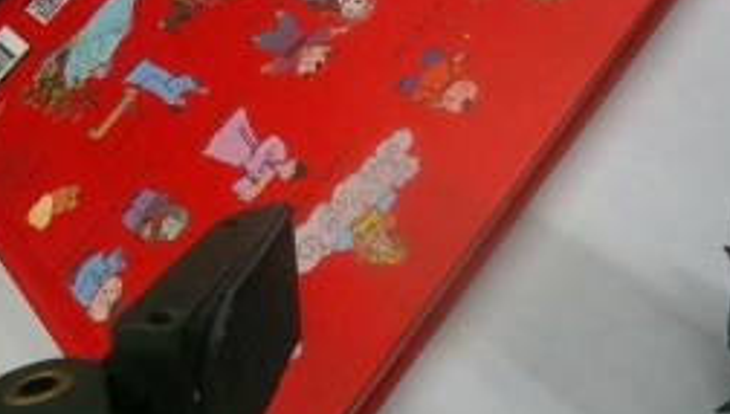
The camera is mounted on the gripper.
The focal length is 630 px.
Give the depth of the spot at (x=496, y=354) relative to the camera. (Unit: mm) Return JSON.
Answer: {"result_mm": 128}
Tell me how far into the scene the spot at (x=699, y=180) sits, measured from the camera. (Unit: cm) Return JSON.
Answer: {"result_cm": 12.0}
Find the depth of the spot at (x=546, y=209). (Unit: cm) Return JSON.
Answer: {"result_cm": 13.5}
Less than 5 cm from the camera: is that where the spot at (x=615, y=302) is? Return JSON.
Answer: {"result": false}
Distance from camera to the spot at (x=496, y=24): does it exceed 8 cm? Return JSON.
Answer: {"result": true}
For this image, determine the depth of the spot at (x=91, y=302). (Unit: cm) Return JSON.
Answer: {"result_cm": 17.7}
